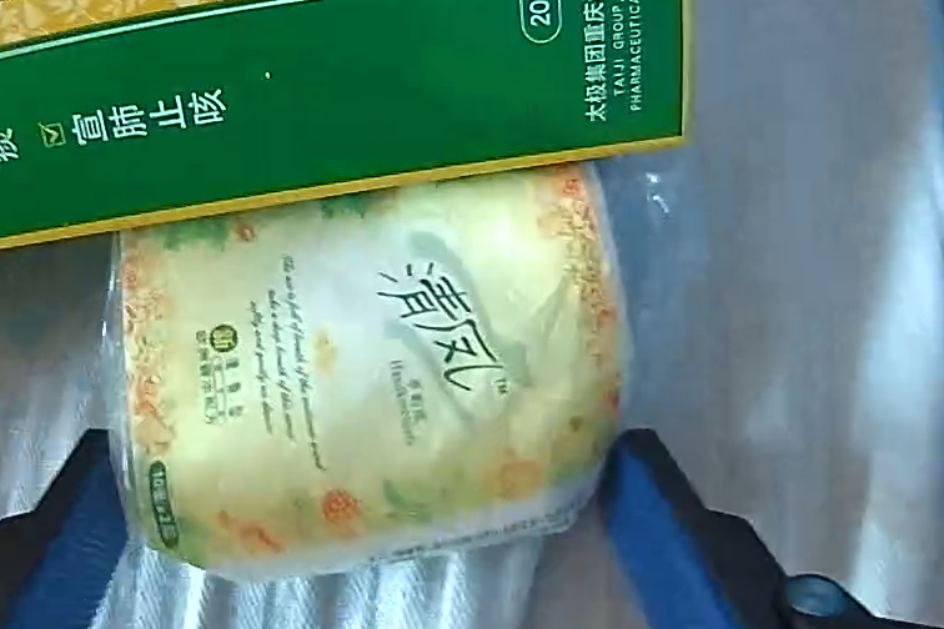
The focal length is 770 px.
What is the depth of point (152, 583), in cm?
11.2
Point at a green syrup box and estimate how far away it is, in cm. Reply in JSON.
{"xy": [187, 33], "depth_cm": 9.4}
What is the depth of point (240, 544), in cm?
9.6
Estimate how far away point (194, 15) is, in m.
0.09
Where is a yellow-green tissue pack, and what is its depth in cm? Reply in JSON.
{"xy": [375, 370], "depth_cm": 9.8}
